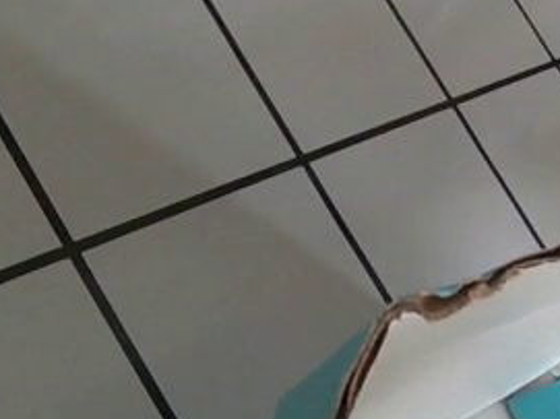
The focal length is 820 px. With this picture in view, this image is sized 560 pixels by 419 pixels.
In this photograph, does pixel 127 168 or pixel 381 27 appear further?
pixel 381 27

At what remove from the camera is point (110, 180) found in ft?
0.89

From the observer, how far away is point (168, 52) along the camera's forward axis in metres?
0.31

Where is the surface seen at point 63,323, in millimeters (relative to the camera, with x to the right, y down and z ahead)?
(-62, 33, 242)

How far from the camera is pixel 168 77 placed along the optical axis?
0.30 m

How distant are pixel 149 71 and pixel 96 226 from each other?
0.217 ft

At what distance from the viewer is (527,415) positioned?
30.4 centimetres

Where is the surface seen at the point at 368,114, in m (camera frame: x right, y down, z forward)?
(0.038, -0.040, 0.346)

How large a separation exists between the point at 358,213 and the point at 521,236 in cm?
9.1

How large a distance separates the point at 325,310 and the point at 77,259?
0.09 metres

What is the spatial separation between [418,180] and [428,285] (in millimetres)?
49

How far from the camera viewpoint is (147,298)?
25.9cm

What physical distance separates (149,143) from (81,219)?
0.04 metres

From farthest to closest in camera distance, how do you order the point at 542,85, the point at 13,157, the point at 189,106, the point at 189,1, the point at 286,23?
the point at 542,85
the point at 286,23
the point at 189,1
the point at 189,106
the point at 13,157

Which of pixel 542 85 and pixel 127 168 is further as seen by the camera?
pixel 542 85

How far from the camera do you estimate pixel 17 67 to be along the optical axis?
27.3cm

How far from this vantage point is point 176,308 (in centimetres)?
26.2

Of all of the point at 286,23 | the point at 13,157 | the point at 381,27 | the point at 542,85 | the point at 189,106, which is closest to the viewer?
the point at 13,157

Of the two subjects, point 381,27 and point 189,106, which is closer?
point 189,106

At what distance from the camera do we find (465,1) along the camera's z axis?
42.1 cm

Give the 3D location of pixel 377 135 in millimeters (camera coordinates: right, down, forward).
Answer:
(41, -31, 343)

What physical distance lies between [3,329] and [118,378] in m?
0.04

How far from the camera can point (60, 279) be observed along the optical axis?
0.812 feet
